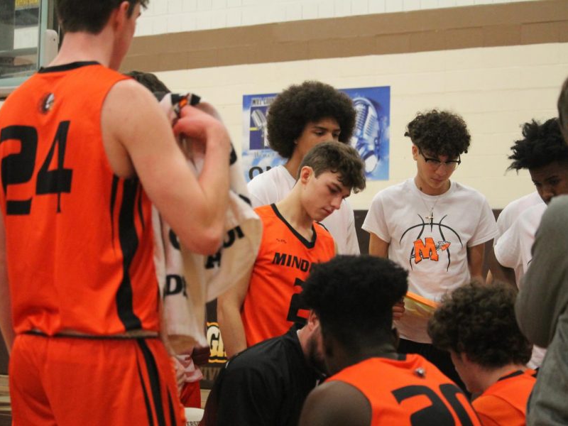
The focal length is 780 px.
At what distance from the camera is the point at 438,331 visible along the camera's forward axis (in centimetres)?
279

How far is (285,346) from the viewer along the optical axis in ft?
9.37

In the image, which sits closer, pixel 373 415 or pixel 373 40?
pixel 373 415

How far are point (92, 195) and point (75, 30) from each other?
43 centimetres

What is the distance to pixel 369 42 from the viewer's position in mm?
7779

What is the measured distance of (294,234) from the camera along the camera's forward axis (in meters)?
3.44

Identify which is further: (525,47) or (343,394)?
(525,47)

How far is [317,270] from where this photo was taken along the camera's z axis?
222 centimetres

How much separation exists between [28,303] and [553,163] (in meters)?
2.60

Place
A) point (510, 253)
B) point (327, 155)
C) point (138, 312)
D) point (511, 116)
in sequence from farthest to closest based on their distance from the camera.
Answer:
point (511, 116) > point (510, 253) > point (327, 155) > point (138, 312)

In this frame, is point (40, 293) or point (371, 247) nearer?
point (40, 293)

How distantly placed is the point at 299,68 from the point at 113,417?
6579mm

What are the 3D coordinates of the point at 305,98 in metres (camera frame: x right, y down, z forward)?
(0.12, -0.65, 4.38)

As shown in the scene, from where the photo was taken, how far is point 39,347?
1.79 m

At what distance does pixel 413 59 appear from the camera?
759 centimetres

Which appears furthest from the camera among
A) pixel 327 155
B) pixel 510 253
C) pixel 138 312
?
pixel 510 253

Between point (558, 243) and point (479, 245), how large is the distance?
8.60 feet

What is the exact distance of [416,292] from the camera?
4.26 metres

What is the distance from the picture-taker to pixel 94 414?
68.9 inches

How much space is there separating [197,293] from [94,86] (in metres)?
0.55

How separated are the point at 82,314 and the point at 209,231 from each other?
0.34 meters

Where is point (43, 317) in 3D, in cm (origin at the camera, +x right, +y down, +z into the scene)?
(-56, 25, 182)

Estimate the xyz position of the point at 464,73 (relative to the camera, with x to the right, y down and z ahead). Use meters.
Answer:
(1.72, -1.33, 7.40)
